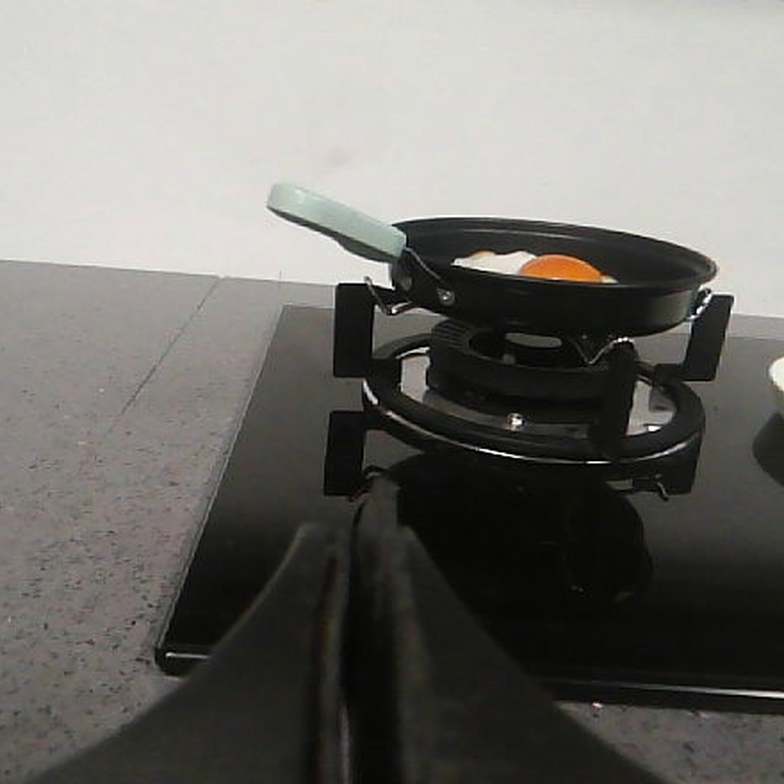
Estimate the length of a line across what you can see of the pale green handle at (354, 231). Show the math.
Physical size ~ 6.1 cm
Edges: (269, 194), (401, 252)
Size in the image = sqrt((401 - 269)**2 + (252 - 194)**2) = 144 px
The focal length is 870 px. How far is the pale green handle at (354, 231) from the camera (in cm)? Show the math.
Distance from the camera = focal length * physical size / size in the image = 870 * 6.1 / 144 = 36.9 cm
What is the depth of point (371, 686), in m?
0.093
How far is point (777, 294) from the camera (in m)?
0.737
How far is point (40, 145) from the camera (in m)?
0.695
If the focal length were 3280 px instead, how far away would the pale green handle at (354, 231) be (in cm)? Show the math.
Distance from the camera = focal length * physical size / size in the image = 3280 * 6.1 / 144 = 138.9 cm
